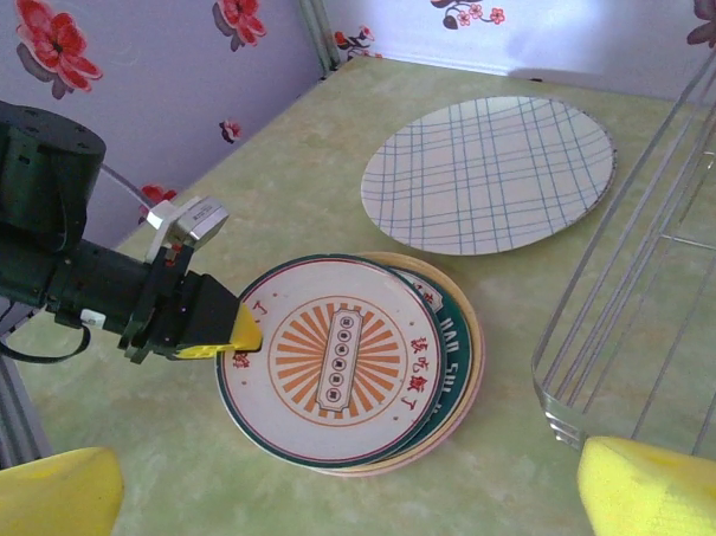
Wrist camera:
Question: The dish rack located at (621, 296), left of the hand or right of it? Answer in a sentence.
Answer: Measured against the claw, the dish rack located at (621, 296) lies right.

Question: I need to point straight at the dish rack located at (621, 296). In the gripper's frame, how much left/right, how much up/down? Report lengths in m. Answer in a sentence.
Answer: In the gripper's own frame, pointing the fingers straight at the dish rack located at (621, 296) calls for a shift of 0.227 m right and 0.093 m down.

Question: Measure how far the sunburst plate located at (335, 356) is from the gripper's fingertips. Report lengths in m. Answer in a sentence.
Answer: Distance from the claw tips to the sunburst plate located at (335, 356) is estimated at 0.282 m.

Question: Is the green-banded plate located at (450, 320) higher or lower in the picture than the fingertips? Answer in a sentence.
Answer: The green-banded plate located at (450, 320) is higher in the picture.

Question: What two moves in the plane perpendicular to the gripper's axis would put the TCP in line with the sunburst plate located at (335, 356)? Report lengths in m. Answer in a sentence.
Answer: To center the sunburst plate located at (335, 356) on the tool axis, the gripper moves 0.006 m left and 0.137 m down.

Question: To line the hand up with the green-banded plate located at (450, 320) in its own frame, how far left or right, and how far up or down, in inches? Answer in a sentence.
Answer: To center the green-banded plate located at (450, 320) on the tool axis, the gripper moves 3.5 in right and 4.5 in down.

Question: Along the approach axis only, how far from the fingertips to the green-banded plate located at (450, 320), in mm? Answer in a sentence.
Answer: The forward distance from the fingertips along the gripper's axis to the green-banded plate located at (450, 320) is 263 mm.

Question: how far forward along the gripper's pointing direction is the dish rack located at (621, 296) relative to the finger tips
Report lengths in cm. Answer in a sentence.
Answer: Along the gripper's pointing direction, the dish rack located at (621, 296) lies ahead of the fingertips by 26.6 cm.

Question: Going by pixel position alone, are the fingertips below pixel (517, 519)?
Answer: No.

